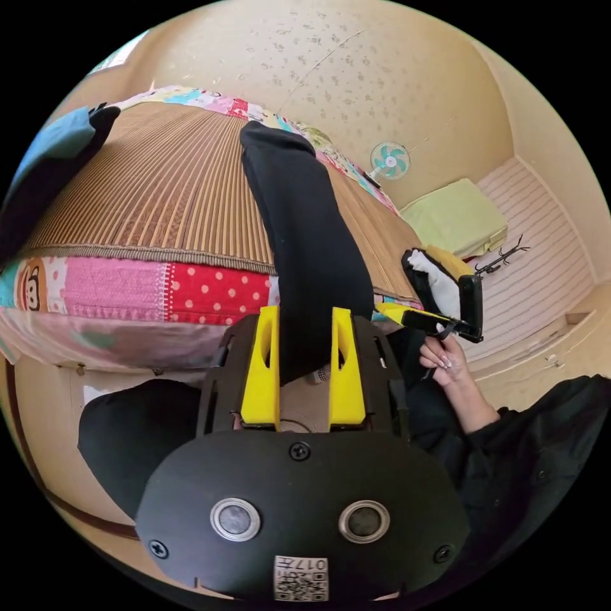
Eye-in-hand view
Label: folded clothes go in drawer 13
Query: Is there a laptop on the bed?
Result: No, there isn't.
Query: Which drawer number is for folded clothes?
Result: Folded clothes go in drawer 13.
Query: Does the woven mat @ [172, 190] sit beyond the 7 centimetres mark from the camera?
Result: Yep
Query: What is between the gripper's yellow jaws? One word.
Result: Fabric
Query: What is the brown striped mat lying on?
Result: On the bed
